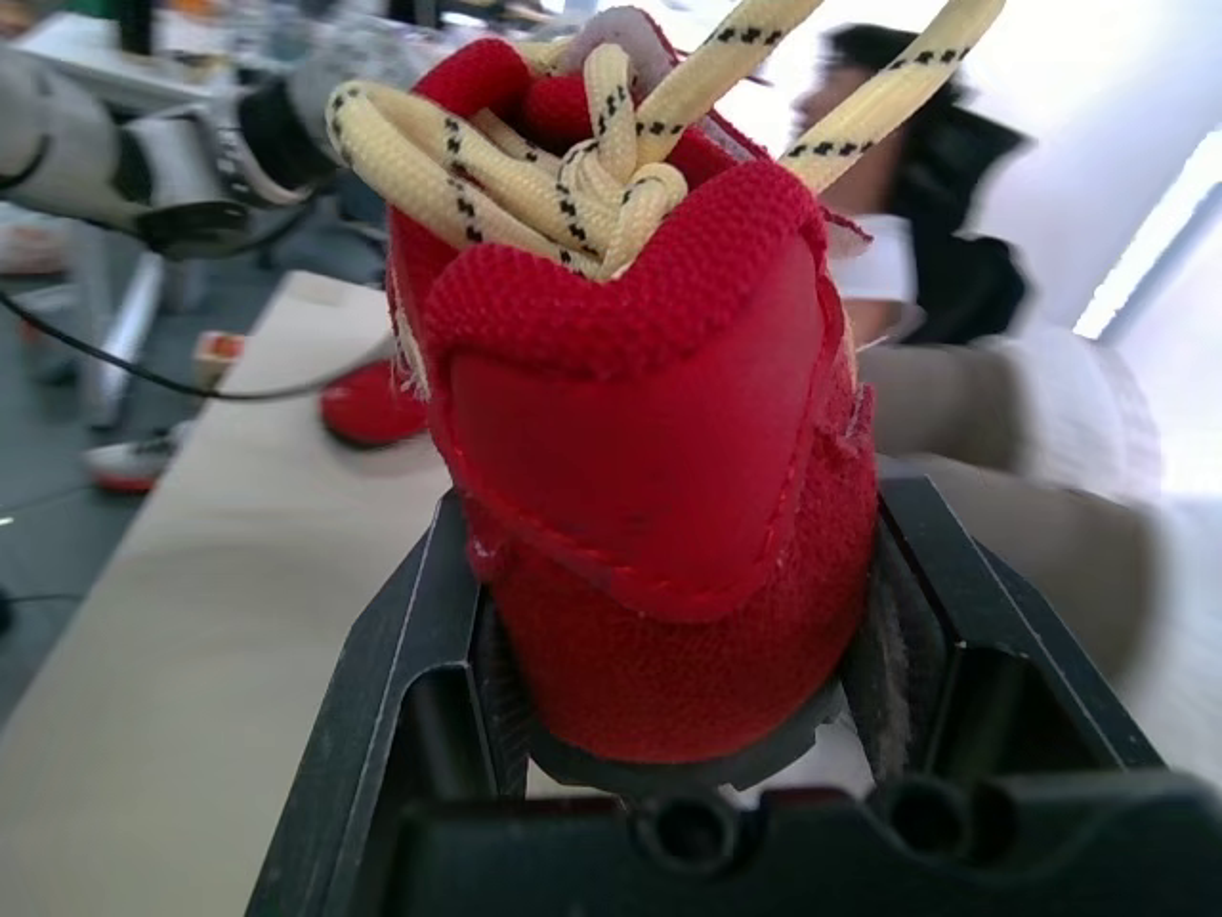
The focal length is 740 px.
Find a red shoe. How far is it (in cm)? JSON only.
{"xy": [652, 428], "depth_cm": 5.6}
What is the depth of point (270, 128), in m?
0.38
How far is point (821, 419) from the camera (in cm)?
6.8
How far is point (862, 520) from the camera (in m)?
0.07
